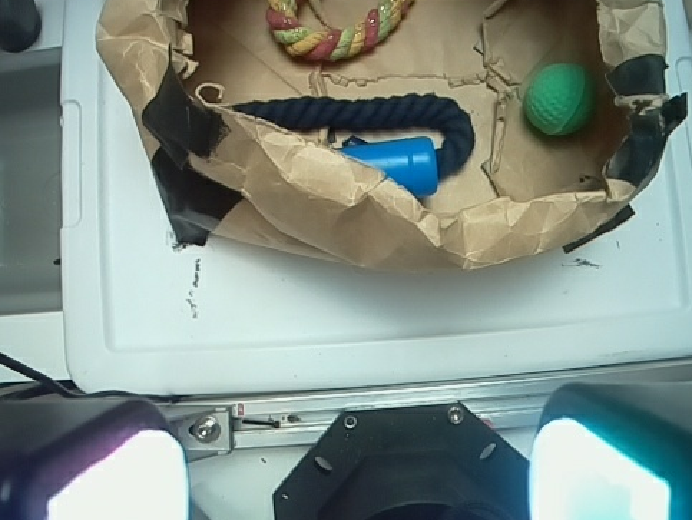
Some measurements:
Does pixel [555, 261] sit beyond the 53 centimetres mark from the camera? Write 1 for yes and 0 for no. 0
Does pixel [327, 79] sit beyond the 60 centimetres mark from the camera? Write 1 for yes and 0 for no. 0
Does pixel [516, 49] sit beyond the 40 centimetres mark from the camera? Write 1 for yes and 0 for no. 0
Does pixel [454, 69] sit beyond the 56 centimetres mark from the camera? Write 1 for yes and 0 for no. 0
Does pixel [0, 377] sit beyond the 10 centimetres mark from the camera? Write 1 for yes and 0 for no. 1
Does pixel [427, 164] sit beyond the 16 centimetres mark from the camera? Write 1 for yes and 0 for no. 1
